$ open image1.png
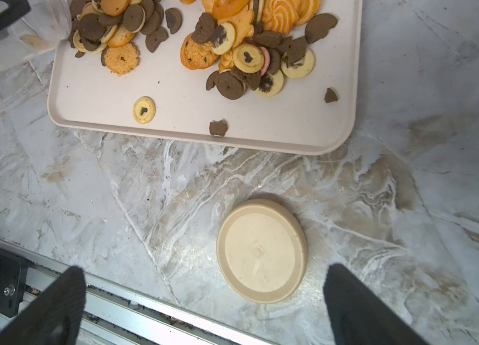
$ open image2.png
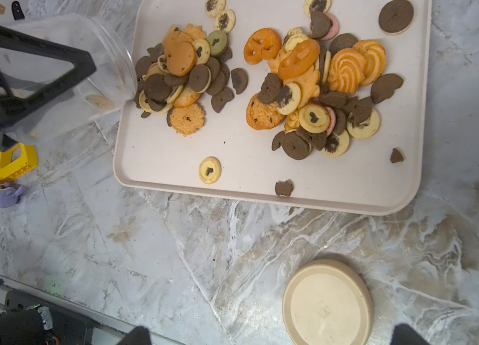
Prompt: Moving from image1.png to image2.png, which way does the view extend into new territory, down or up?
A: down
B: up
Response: B

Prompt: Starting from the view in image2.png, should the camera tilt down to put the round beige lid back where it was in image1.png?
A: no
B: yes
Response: B

